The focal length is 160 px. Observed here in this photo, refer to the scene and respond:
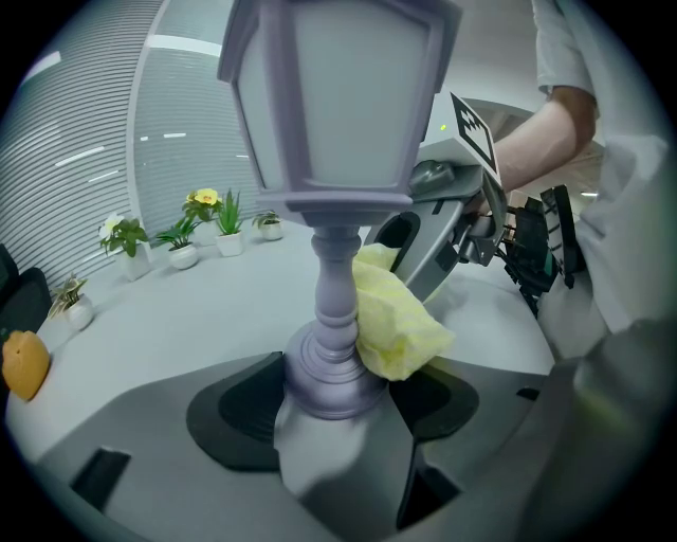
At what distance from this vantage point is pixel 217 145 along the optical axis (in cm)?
52.1

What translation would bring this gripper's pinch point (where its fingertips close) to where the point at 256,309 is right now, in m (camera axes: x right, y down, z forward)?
(-0.098, -0.012, 0.052)

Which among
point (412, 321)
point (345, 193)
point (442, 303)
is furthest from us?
point (442, 303)

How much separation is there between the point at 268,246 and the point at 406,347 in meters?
0.368

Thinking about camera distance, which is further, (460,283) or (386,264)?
(460,283)

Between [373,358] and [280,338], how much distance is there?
0.290 feet

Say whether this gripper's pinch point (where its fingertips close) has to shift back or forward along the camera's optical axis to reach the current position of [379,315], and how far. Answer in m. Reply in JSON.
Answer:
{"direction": "back", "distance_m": 0.036}

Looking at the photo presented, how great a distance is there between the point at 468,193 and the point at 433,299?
140 millimetres

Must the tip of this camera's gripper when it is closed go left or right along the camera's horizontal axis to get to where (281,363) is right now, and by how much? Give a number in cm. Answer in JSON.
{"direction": "left", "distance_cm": 4.5}

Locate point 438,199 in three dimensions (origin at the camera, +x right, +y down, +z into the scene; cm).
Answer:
(7.1, -5.2, 9.8)

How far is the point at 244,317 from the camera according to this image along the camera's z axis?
0.150m

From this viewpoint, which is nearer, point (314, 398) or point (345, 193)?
point (345, 193)

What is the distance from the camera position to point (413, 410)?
6.1 centimetres

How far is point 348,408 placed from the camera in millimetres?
75

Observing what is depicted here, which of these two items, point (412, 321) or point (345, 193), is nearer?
point (345, 193)

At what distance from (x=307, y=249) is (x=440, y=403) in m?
0.324

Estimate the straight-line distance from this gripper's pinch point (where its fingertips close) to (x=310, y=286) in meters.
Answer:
0.113

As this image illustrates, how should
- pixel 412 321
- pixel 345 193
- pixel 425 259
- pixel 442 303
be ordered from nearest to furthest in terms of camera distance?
pixel 345 193 < pixel 412 321 < pixel 425 259 < pixel 442 303

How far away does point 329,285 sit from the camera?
0.065 metres

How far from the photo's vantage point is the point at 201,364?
96mm

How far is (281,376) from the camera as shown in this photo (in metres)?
0.093

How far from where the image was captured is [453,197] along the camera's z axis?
86mm

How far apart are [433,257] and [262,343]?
14.6 centimetres

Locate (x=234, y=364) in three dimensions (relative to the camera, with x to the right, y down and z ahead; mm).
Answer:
(-48, 43, 60)

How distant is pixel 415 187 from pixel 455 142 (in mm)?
46

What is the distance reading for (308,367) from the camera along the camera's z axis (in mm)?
90

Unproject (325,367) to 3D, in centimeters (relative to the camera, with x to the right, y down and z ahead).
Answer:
(-0.8, 5.6, 8.5)
